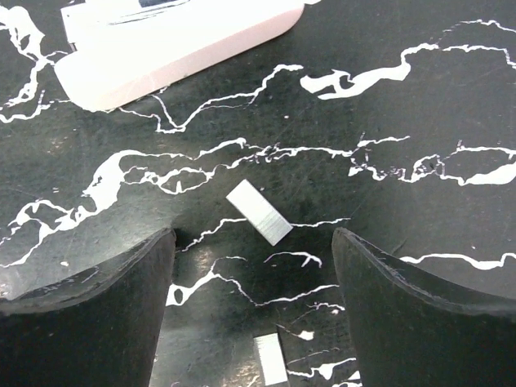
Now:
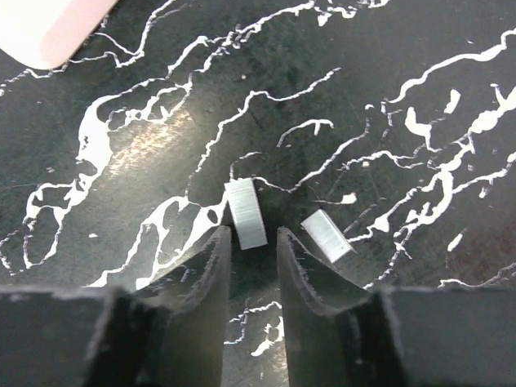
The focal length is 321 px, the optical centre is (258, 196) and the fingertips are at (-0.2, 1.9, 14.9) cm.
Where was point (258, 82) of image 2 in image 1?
[272, 199]
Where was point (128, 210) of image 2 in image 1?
[106, 256]
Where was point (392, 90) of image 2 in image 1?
[387, 258]
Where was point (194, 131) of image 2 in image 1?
[197, 216]
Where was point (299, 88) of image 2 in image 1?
[306, 220]
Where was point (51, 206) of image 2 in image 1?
[41, 222]
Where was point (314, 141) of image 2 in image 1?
[299, 272]
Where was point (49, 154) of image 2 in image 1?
[61, 177]
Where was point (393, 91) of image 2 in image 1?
[387, 259]
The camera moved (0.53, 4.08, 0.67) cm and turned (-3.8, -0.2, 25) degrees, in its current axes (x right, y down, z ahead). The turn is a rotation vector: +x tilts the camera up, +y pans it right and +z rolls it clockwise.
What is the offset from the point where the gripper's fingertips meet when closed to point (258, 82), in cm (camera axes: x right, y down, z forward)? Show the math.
Match in image 1: (272, 199)
Lens distortion: small
Without the rotation = (272, 199) rotated by (3.8, 0.2, -25) degrees = (268, 172)
Parallax in y = 172 - 82 = 90 px
Pixels from centre = 172 - 196 = -24 px
Depth = (focal length × move down - pixels from centre × move ahead) / parallax = (321 × 4.08 - (-24) × 0.67) / 90 = (1309.68 - (-16.08)) / 90 = 1325.76 / 90 = 14.7 cm
Right of the camera = (x - centre x) × depth / focal length = (258 - 258) × 14.7 / 321 = 0.0 cm
Down from the camera = (y - centre y) × depth / focal length = (82 - 196) × 14.7 / 321 = -5.2 cm
From the fingertips = (right, down, depth) - fingertips = (0.0, -5.2, 14.7) - (-0.2, 1.9, 14.9) = (0.2, -7.1, -0.2) cm
Would closing now pinch that exact spot? no
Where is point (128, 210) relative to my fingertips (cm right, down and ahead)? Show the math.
Match in image 1: (106, 256)
Lens distortion: small
Without the rotation = (106, 256) rotated by (3.8, 0.2, -25) degrees = (144, 292)
Parallax in y = 292 - 210 = 82 px
Pixels from centre = 292 - 196 = 96 px
Depth = (focal length × move down - pixels from centre × move ahead) / parallax = (321 × 4.08 - 96 × 0.67) / 82 = (1309.68 - 64.32) / 82 = 1245.36 / 82 = 15.2 cm
Right of the camera = (x - centre x) × depth / focal length = (128 - 258) × 15.2 / 321 = -6.2 cm
Down from the camera = (y - centre y) × depth / focal length = (210 - 196) × 15.2 / 321 = 0.7 cm
From the fingertips = (right, down, depth) - fingertips = (-6.2, 0.7, 15.2) - (-0.2, 1.9, 14.9) = (-6.0, -1.2, 0.3) cm
Would closing now pinch that exact spot? no
